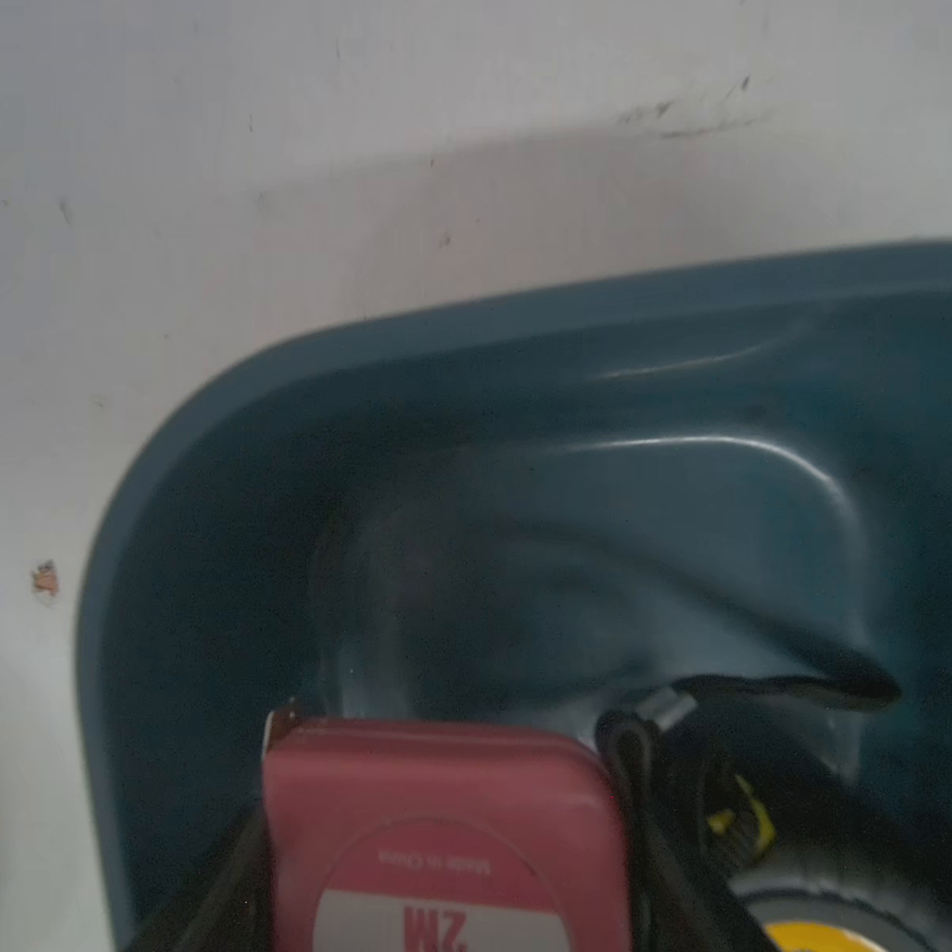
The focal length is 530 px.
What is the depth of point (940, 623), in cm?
10.7
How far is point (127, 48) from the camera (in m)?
0.145
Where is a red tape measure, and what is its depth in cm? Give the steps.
Position in the image: (442, 823)
Opposite edges: (266, 831), (624, 831)
Size in pixels = 624 - 266 = 358 px
Actual size ≈ 5.5 cm
Distance from the camera = focal length · actual size / size in pixels = 530 · 5.5 / 358 = 8.1 cm
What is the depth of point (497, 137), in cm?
13.3
